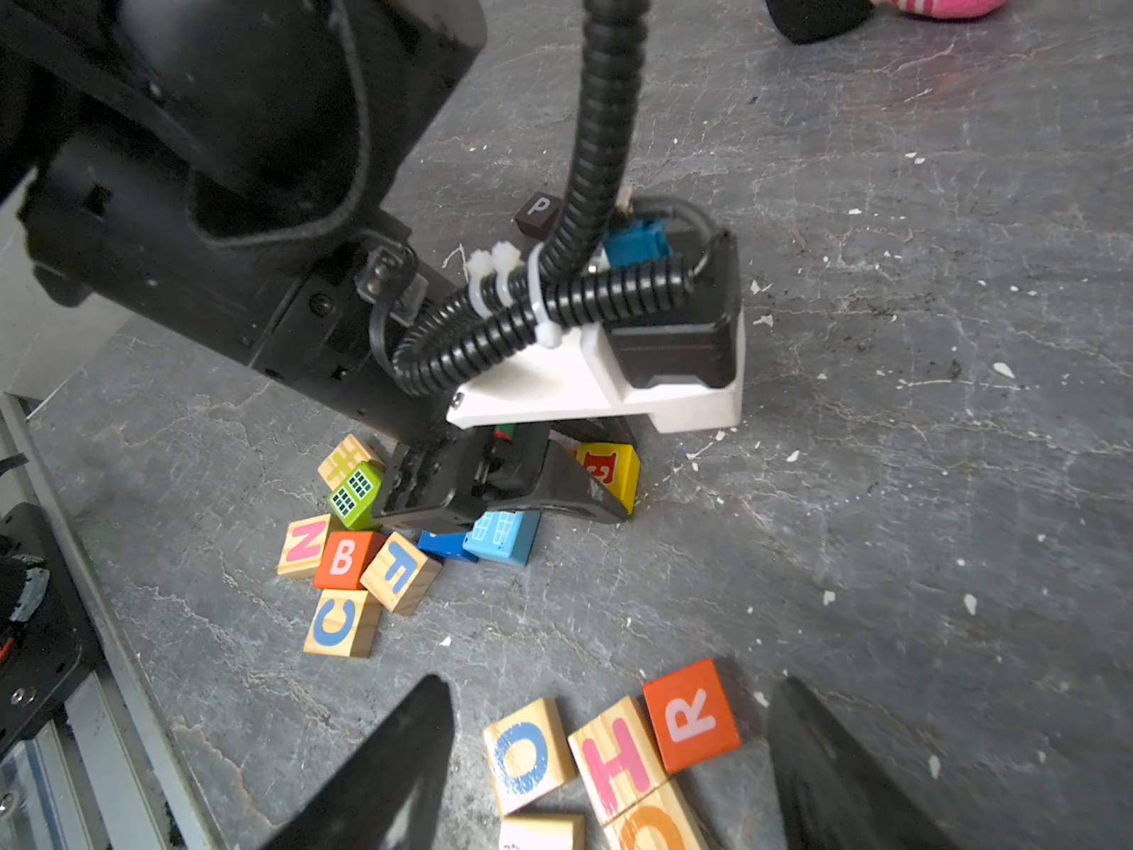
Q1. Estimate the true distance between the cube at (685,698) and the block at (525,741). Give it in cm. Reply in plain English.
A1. About 6.8 cm apart.

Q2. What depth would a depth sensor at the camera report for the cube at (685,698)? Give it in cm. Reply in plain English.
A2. Approximately 18.4 cm.

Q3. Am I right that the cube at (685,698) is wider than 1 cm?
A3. Yes

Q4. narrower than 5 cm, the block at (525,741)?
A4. Yes

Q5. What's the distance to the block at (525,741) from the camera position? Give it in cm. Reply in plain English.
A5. It's about 19.4 cm away.

